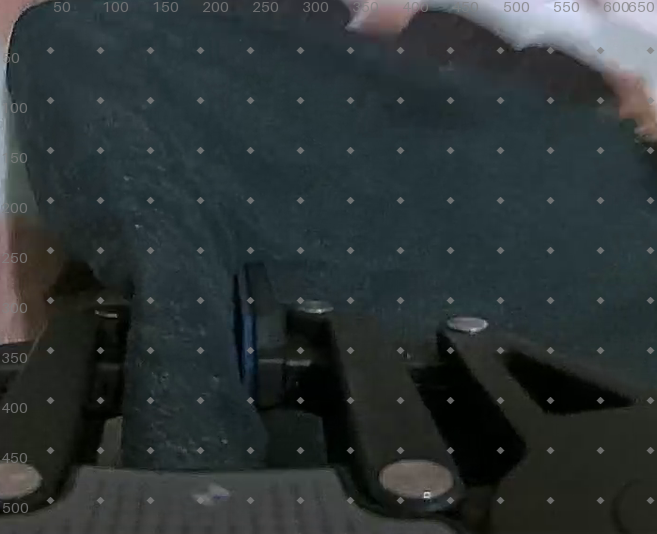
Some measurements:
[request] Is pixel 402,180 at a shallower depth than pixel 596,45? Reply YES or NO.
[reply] YES
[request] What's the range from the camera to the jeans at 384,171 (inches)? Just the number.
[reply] 10.2
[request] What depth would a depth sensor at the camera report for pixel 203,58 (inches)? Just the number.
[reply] 9.2
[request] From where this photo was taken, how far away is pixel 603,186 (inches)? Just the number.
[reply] 12.9
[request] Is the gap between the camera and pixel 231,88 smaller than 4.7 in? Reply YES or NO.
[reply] NO
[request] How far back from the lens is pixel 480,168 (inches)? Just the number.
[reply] 11.3
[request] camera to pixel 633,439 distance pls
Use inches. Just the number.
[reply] 2.9
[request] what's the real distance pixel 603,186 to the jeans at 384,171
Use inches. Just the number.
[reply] 5.3
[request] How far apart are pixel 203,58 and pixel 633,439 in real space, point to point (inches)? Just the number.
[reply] 7.9
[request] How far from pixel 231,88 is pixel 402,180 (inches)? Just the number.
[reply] 2.9
